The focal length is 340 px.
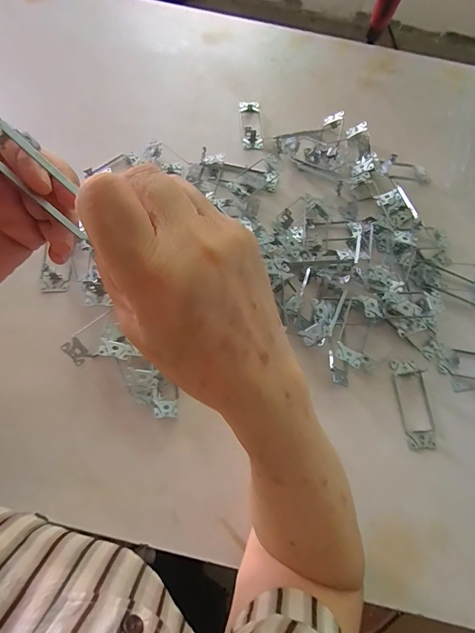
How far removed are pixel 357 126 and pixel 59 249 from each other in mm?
527

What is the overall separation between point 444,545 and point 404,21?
2178mm

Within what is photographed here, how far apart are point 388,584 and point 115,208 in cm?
42.3

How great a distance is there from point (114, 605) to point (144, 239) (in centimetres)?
23.7

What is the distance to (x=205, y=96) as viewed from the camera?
0.59m

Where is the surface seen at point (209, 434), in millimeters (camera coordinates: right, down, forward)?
(-32, 135, 384)

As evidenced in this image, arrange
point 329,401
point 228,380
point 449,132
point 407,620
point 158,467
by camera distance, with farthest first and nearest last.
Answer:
point 407,620 > point 449,132 > point 329,401 > point 158,467 > point 228,380

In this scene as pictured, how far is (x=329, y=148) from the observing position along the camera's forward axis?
1.711 ft

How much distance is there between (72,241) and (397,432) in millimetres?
398

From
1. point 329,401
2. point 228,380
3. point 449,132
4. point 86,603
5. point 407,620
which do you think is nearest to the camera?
point 228,380

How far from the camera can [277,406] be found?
18.7cm

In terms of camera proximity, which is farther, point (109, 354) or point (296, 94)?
point (296, 94)

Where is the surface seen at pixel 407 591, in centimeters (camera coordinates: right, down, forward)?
(17.0, 27.7, 34.1)

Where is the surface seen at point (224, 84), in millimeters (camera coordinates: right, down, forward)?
(-23, -419, 603)

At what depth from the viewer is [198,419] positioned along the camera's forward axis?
0.39 metres

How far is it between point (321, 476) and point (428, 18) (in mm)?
2231

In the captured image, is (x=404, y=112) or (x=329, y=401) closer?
(x=329, y=401)

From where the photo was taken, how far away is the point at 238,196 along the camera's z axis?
0.48 meters

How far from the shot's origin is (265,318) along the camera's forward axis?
182 millimetres

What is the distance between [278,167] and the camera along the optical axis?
0.52m

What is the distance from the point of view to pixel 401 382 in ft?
1.39

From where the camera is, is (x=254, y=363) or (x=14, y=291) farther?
(x=14, y=291)

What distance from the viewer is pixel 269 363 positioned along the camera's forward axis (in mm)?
183
